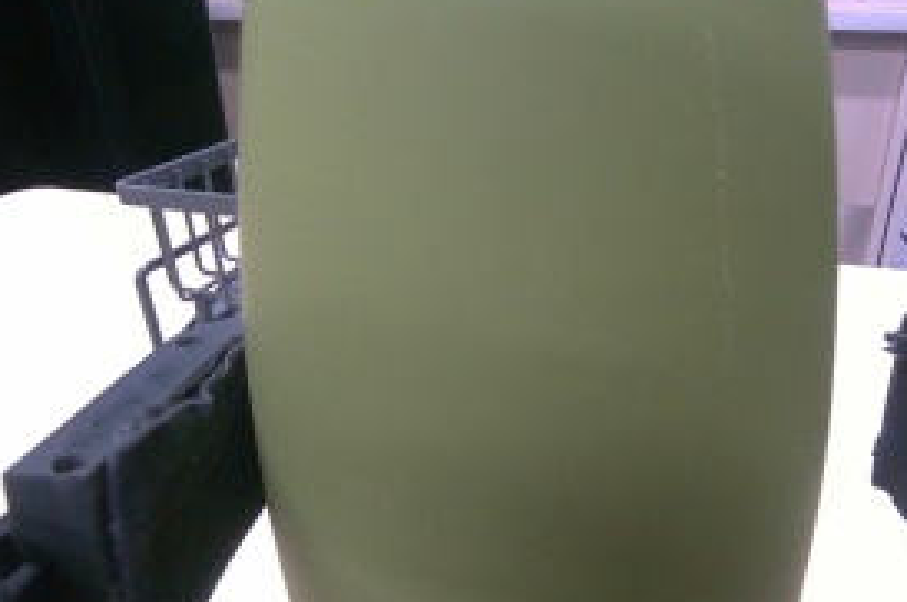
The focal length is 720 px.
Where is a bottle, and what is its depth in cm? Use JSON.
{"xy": [541, 269], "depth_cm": 5.2}
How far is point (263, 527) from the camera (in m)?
0.27
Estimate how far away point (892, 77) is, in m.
1.38
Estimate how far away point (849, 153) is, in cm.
148.0
